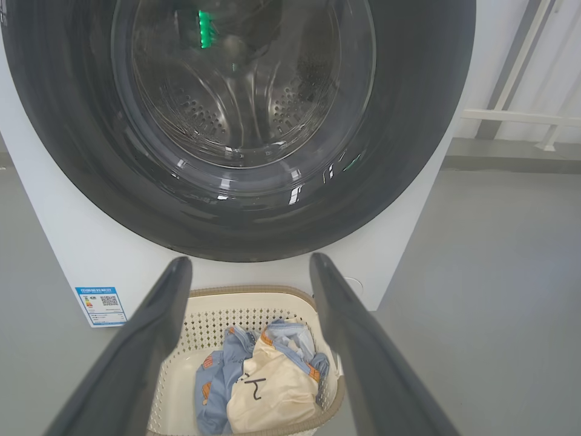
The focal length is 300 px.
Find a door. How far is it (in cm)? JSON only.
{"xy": [53, 151], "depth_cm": 33.2}
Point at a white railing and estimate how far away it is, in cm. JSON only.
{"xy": [538, 118], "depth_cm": 122.2}
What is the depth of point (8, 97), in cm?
31.6
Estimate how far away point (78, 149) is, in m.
0.339
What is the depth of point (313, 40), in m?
0.348
